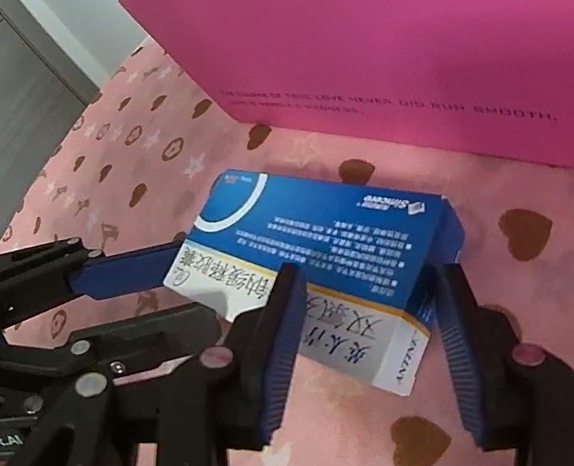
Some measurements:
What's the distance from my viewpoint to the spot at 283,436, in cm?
14.0 cm

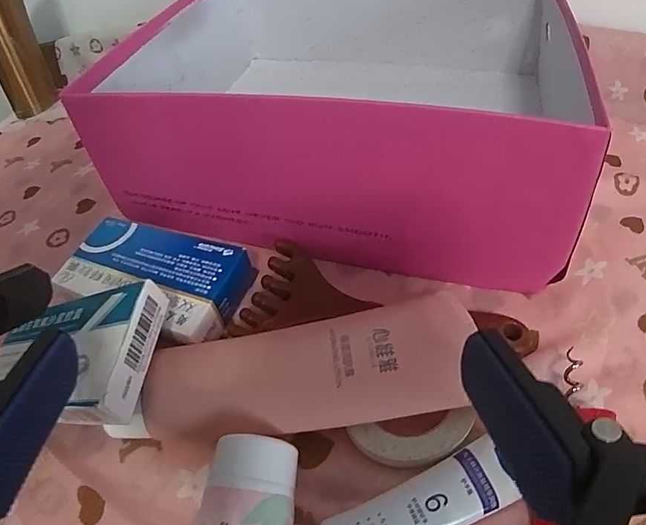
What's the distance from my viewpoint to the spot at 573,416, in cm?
7.6 cm

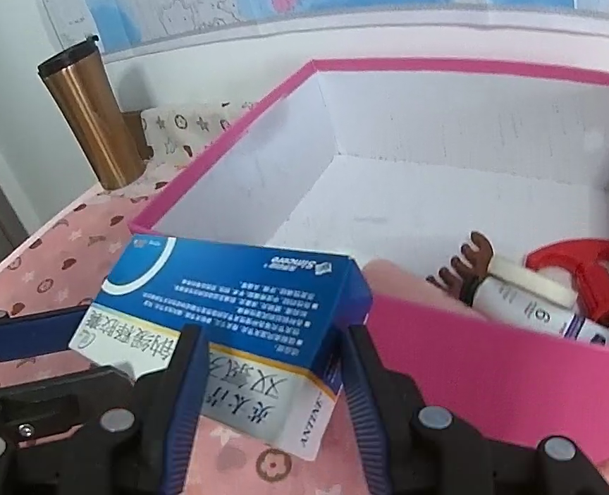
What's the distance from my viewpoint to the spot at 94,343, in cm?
14.8 cm

